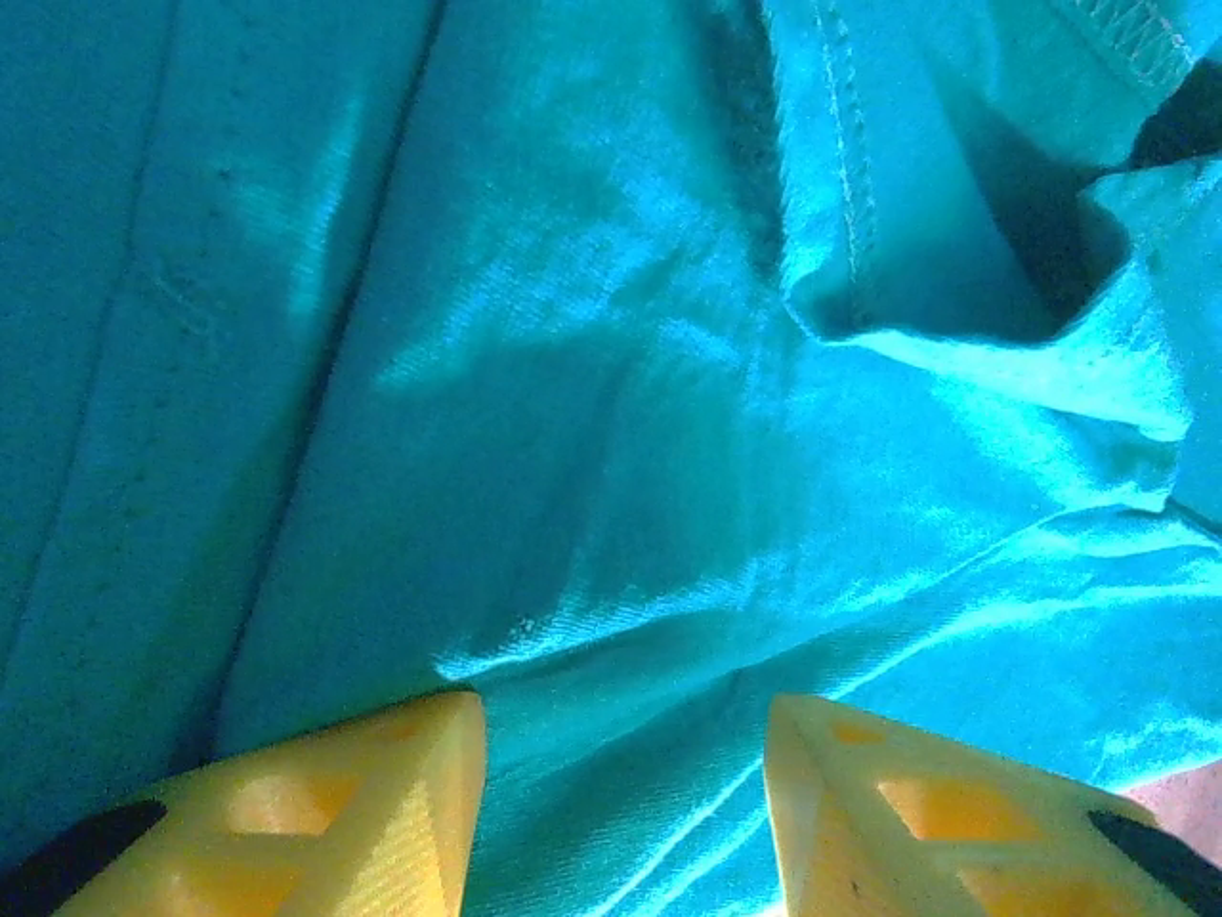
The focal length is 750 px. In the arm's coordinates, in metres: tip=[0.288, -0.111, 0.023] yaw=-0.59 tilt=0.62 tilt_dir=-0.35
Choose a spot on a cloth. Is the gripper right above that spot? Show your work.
Cloth: pixel (631, 371)
Where the gripper would land: (607, 717)
Gap right in the image ≈ 0.006 m
Gap up in the image ≈ 0.044 m
Image right, in the arm's axes = (cos(yaw), sin(yaw)) = (cos(-0.59), sin(-0.59)) = (0.831, -0.556)
Image up, in the arm's axes = (-sin(yaw), cos(yaw)) = (0.556, 0.831)
Move = gap right × image right + gap up × image up = 0.006 × (0.831, -0.556) + 0.044 × (0.556, 0.831) = (0.029, 0.033) m
Target = tip + move = (0.288, -0.111) + (0.029, 0.033) = (0.317, -0.078) m
Length of the move = √(0.029² + 0.033²) = 0.044 m
Lined up (within 0.02 m)? 0.044 ≥ 0.02, so no
